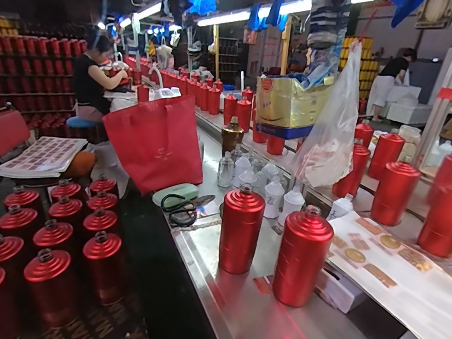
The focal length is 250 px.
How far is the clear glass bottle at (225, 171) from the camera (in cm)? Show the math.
Edge pixels: (228, 151), (223, 187)
True size ≈ 13.0 cm
Apparent size = √((228 - 223)² + (187 - 151)²) = 36 px
Distance from the camera = focal length × true size / apparent size = 250 × 13.0 / 36 = 90.3 cm
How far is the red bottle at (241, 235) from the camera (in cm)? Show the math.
Edge pixels: (246, 185), (231, 274)
True size ≈ 19.4 cm
Apparent size = √((246 - 231)² + (274 - 185)²) = 90 px
Distance from the camera = focal length × true size / apparent size = 250 × 19.4 / 90 = 53.9 cm
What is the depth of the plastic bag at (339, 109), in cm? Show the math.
Edge pixels: (361, 43), (294, 176)
True size ≈ 36.8 cm
Apparent size = √((361 - 294)² + (176 - 43)²) = 149 px
Distance from the camera = focal length × true size / apparent size = 250 × 36.8 / 149 = 61.7 cm
